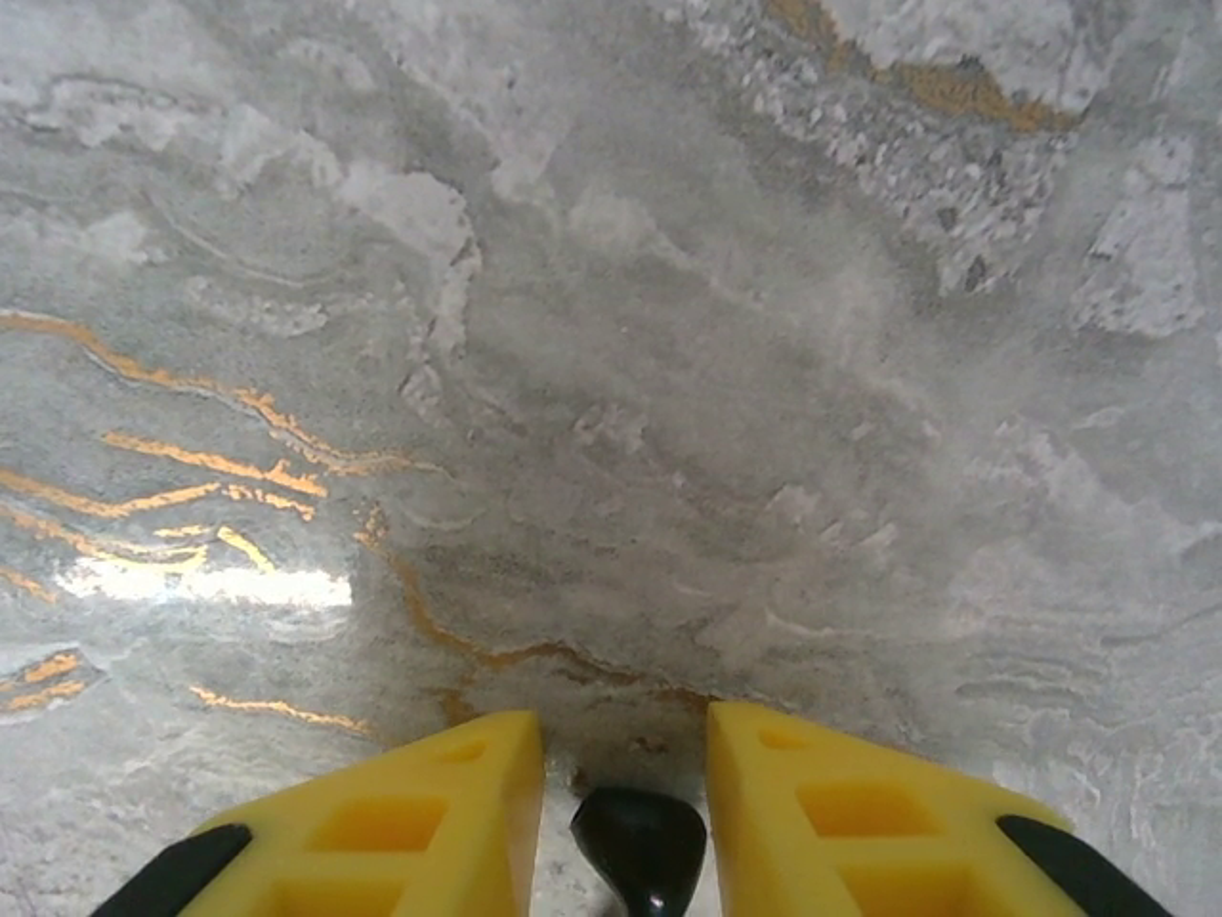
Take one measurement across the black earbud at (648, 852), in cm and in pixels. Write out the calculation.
Actual span ≈ 1.5 cm
Edge pixels: (581, 852), (705, 852)
Apparent span = 705 - 581 = 124 px
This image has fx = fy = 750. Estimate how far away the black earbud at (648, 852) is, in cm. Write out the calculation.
Distance = focal length * actual span / apparent span = 750 * 1.5 / 124 = 9.1 cm
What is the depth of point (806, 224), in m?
0.07
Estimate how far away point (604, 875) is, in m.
0.09
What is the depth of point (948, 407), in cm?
8.2
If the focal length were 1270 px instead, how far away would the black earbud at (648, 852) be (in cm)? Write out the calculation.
Distance = focal length * actual span / apparent span = 1270 * 1.5 / 124 = 15.4 cm
